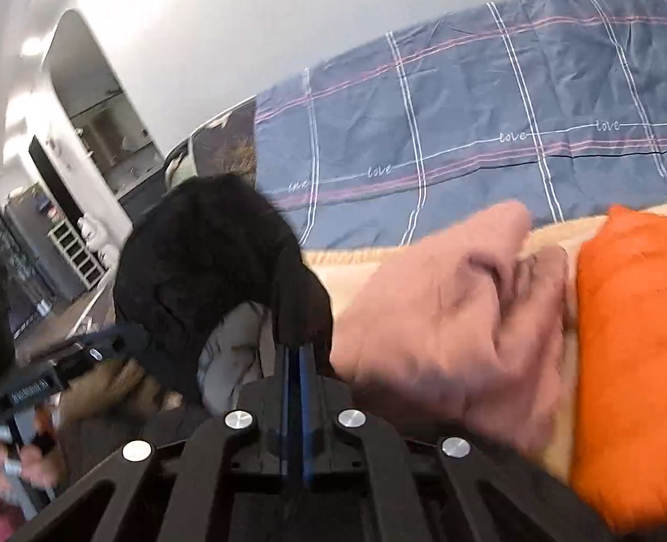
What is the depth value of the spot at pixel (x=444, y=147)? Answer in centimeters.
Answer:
75.8 centimeters
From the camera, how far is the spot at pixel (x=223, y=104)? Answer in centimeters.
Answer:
127.5 centimeters
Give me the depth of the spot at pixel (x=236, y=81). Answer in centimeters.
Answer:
117.5 centimeters
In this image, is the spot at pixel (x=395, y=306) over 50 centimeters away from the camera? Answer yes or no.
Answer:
no
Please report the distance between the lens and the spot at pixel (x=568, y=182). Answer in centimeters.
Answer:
55.3 centimeters
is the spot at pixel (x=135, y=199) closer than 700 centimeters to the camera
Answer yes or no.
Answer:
yes
